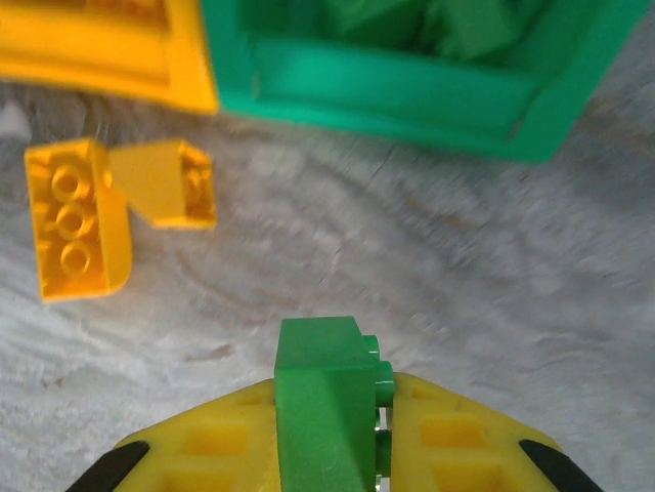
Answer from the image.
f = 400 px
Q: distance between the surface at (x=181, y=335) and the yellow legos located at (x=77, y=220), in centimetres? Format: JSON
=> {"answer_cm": 6.7}
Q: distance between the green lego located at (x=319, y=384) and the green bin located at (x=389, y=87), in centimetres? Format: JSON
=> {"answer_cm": 10.0}
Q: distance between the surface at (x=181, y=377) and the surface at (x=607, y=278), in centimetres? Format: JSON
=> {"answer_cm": 19.0}
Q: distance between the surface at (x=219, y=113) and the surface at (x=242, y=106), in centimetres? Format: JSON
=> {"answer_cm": 4.3}
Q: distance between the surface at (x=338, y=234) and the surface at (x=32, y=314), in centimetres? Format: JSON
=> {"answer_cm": 15.4}
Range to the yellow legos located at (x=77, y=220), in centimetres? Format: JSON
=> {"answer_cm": 16.9}
